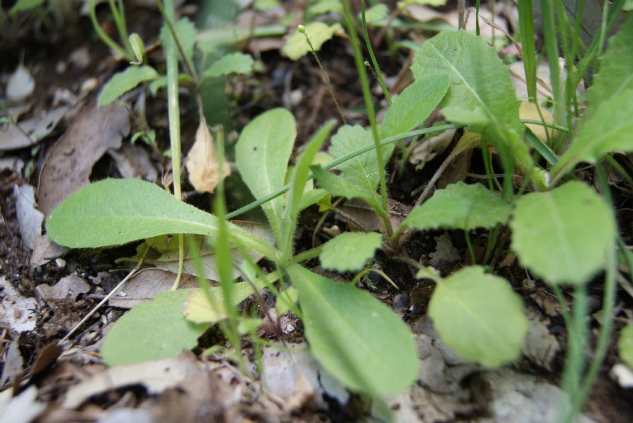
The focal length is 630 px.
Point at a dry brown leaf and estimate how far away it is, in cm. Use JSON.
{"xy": [80, 153], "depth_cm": 20.4}
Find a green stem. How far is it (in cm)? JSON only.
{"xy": [337, 163], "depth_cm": 15.8}
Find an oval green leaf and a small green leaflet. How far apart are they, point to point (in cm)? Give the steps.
Oval green leaf: pixel (355, 335), depth ~ 13.7 cm
Small green leaflet: pixel (459, 209), depth ~ 14.1 cm
Offset across the image ~ 3.6 cm
Depth offset = 14.1 - 13.7 = 0.4 cm
Total distance = sqrt(offset across the image**2 + depth offset**2) = sqrt(3.6**2 + 0.4**2) = 3.6 cm
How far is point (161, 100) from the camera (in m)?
0.221
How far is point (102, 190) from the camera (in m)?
0.179
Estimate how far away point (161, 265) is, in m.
0.181
